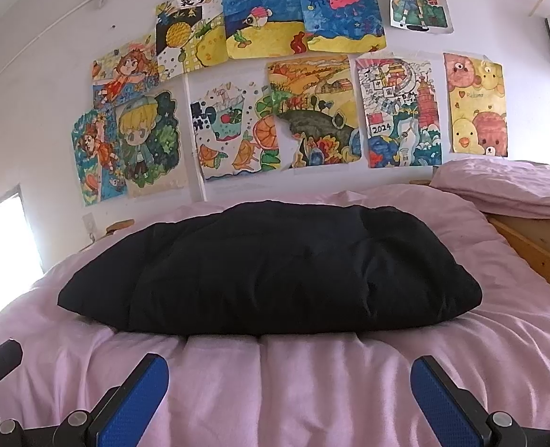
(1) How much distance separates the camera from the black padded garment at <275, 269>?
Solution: Approx. 275 millimetres
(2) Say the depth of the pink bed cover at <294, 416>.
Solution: Approx. 175 millimetres
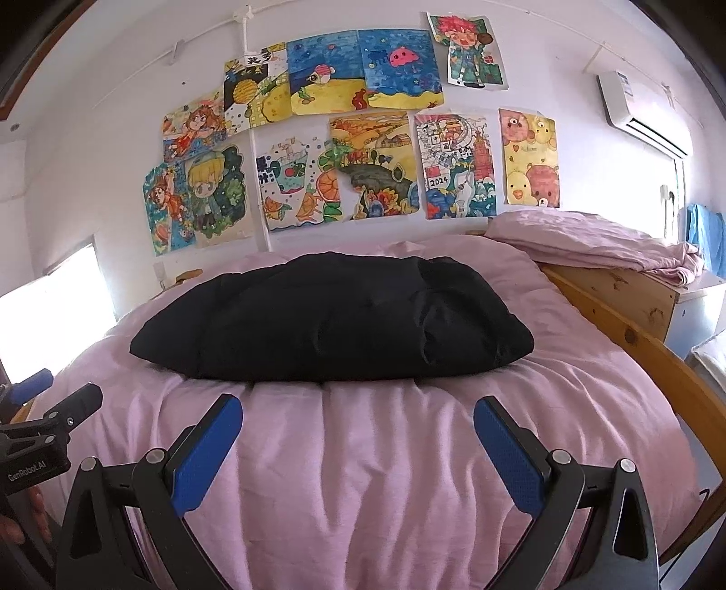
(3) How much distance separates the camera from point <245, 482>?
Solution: Approx. 174 millimetres
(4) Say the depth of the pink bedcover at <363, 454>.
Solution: Approx. 201 millimetres
